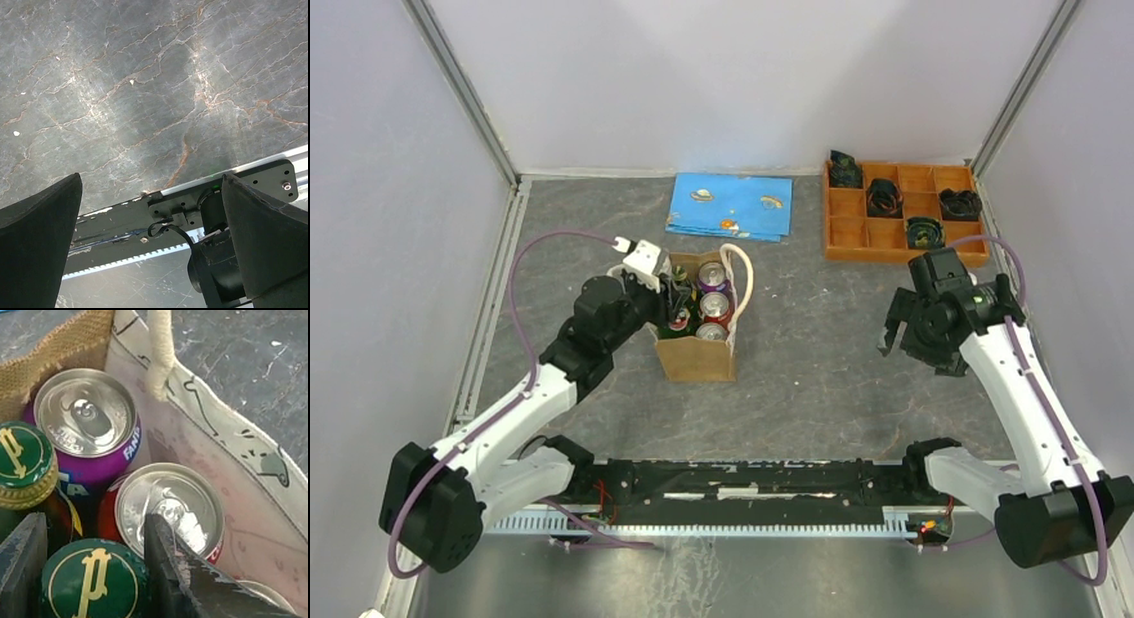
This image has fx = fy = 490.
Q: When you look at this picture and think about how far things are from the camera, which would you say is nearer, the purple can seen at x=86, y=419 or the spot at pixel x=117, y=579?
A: the spot at pixel x=117, y=579
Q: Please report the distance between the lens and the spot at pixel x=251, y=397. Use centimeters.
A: 42.1 cm
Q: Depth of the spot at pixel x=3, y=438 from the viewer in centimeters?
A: 15.4 cm
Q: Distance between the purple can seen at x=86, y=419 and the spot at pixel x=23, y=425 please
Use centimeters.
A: 9.0 cm
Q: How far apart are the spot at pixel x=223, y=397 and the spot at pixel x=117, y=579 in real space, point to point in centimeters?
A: 32.7 cm
